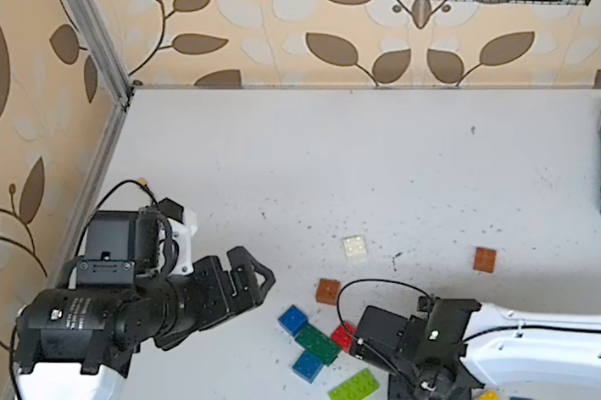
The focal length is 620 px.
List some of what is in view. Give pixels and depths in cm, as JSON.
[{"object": "dark green lego brick", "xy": [319, 344], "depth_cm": 89.7}, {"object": "blue lego brick", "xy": [292, 319], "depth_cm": 91.5}, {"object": "blue lego brick", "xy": [307, 365], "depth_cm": 86.7}]
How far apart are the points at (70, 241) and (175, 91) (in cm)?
34.9
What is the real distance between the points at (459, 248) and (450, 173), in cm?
14.8
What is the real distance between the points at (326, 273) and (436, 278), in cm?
17.3
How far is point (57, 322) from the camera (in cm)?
47.6
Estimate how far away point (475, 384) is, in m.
0.603
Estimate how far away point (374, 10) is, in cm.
111.6
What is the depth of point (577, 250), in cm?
101.2
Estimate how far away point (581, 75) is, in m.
1.239
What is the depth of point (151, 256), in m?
0.574
